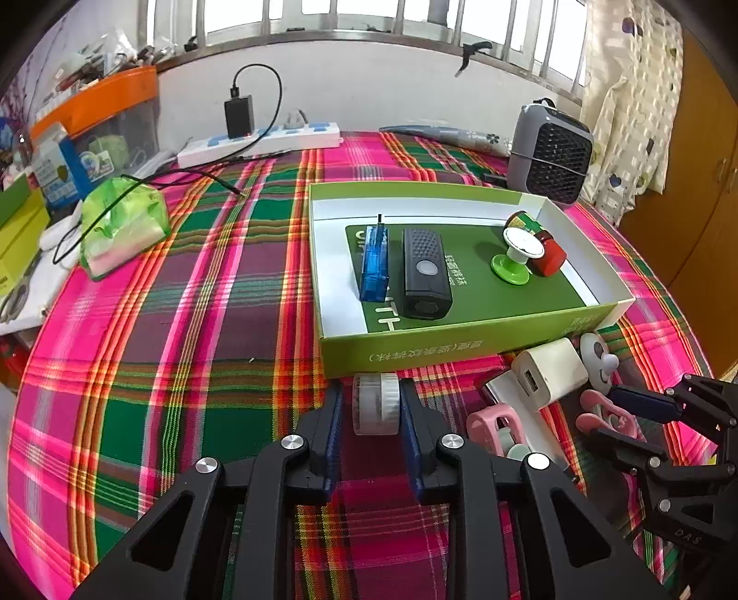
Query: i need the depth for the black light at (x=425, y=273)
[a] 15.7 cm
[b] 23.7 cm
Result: [a] 15.7 cm
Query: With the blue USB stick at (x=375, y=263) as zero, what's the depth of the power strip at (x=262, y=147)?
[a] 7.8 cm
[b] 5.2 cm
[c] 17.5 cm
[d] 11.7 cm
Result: [c] 17.5 cm
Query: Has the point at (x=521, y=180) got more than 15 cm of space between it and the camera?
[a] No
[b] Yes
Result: [b] Yes
